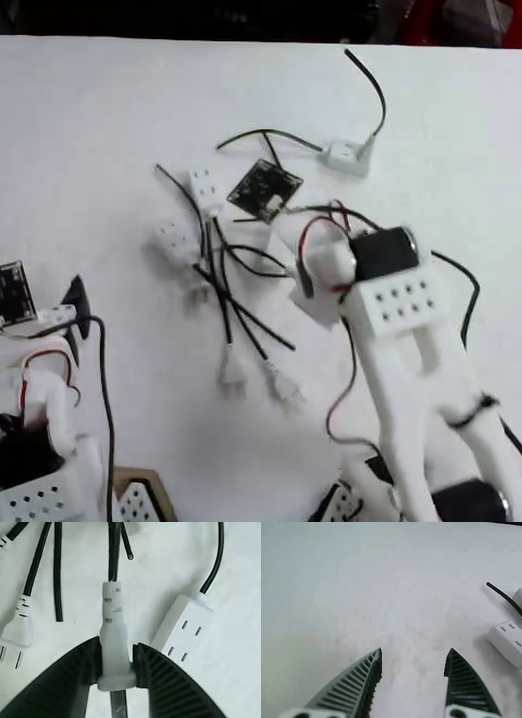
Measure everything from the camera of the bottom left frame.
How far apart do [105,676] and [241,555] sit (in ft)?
0.492

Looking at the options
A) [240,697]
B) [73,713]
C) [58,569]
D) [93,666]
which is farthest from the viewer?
[240,697]

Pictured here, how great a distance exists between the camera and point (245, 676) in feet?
0.813

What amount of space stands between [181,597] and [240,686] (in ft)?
0.321

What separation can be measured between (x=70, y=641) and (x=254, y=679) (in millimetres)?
157

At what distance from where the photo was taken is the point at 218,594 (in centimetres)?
22.4

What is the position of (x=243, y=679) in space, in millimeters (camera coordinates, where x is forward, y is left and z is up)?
(248, -94, -50)

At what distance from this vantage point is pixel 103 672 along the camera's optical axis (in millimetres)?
127

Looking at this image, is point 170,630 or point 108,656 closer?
point 108,656

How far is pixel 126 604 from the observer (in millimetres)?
214

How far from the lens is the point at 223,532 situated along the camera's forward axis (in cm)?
20.2

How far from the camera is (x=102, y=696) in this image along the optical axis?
231 mm

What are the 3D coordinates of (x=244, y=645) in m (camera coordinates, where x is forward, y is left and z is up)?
(0.240, -0.093, -0.021)

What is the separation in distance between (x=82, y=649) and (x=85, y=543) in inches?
3.91

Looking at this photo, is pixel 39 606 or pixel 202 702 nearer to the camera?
pixel 202 702

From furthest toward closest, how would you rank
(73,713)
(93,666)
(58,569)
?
(58,569) > (93,666) > (73,713)

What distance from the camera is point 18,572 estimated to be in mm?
198

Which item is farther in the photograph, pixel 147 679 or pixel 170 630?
pixel 170 630

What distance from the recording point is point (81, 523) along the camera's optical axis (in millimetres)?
195

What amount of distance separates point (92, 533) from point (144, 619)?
7.2 cm

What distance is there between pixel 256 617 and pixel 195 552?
75 mm

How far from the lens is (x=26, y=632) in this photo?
0.683 ft

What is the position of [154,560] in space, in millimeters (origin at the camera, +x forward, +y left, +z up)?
(209, -17, 42)
